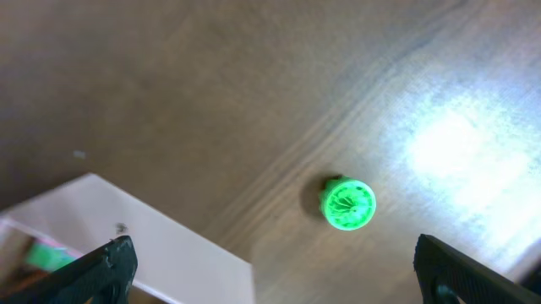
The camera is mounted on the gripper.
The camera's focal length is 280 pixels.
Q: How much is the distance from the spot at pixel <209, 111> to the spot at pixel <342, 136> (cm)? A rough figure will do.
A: 14
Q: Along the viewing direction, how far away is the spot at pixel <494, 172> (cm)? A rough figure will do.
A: 31
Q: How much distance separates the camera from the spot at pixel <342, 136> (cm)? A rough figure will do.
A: 28
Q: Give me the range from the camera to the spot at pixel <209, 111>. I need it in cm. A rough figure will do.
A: 26
